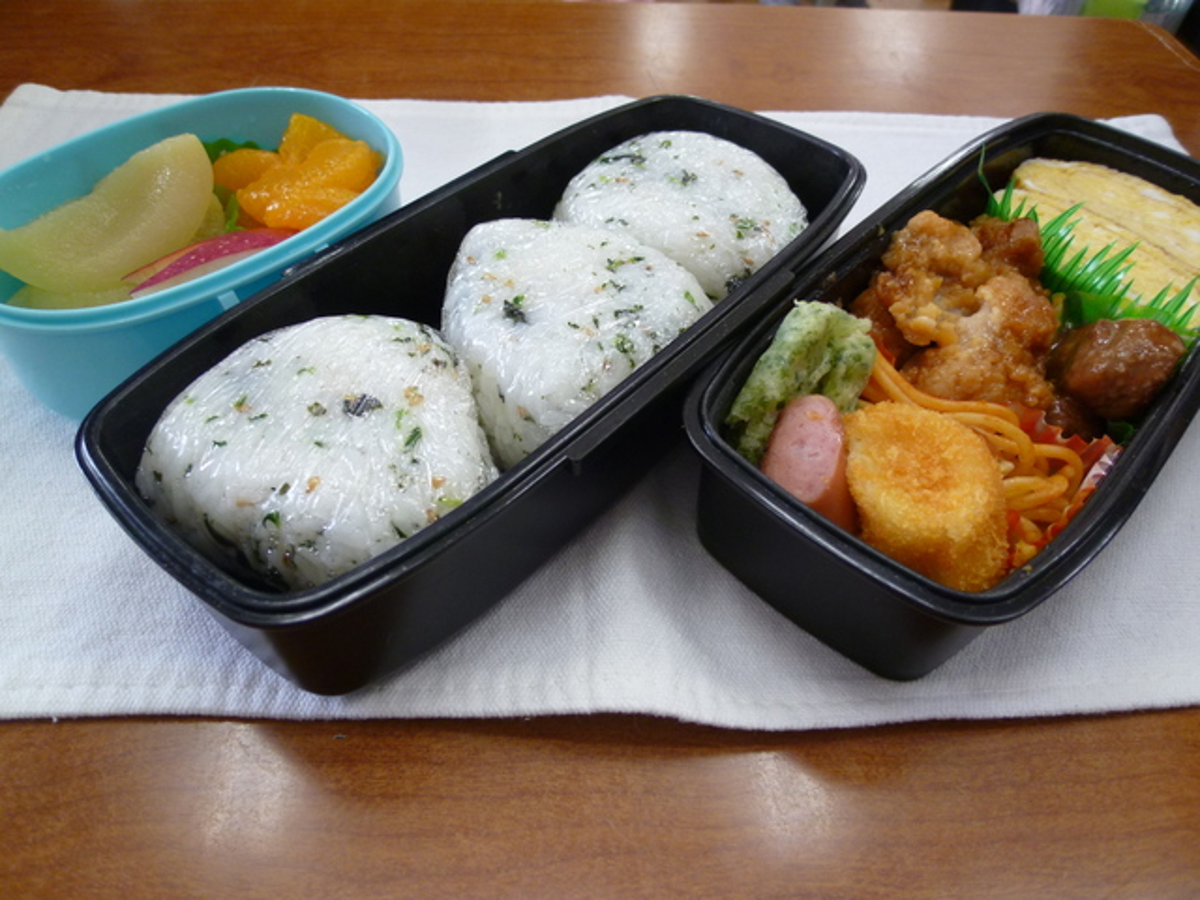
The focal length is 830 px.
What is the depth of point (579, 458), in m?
0.201
